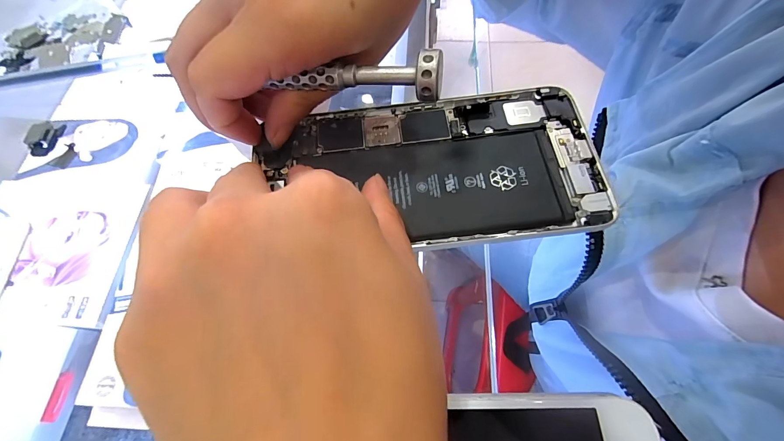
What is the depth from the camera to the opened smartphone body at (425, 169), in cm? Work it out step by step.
Edges: (269, 187), (600, 157)
True size across the view: about 15.3 cm
Apparent size = sqrt((600 - 269)^2 + (187 - 157)^2) = 332 px
Focal length: about 330 px
Distance = focal length * true size / apparent size = 330 * 15.3 / 332 = 15.2 cm
